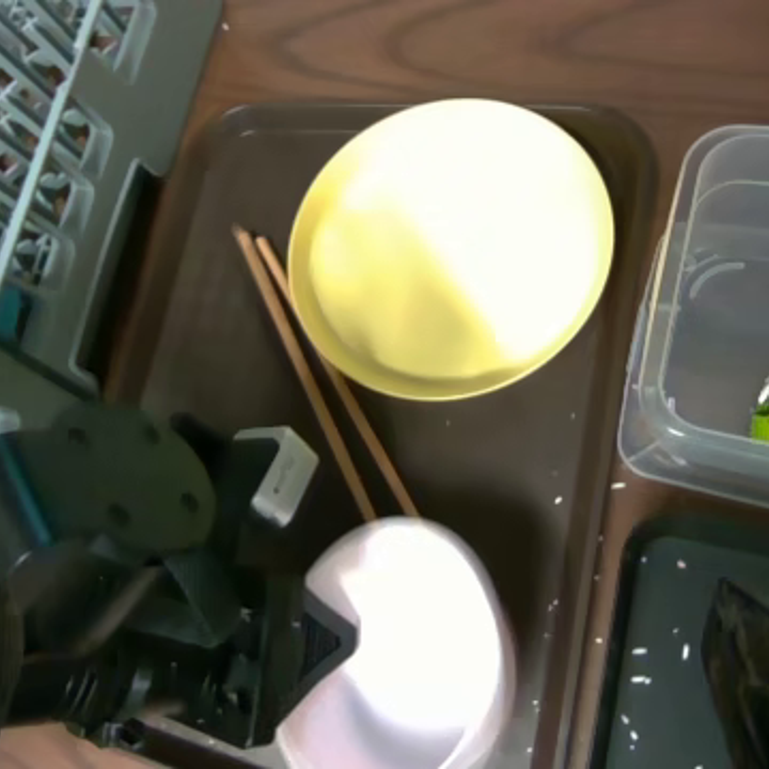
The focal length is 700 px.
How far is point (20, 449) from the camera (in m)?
0.186
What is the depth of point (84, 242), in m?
0.433
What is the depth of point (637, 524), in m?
0.342
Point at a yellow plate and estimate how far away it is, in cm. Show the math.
Location: (451, 244)
Edges: (289, 249), (611, 249)
Size in pixels = 611 - 289 = 322 px
Physical size ≈ 18.5 cm
Distance from the camera = focal length * physical size / size in pixels = 700 * 18.5 / 322 = 40.2 cm
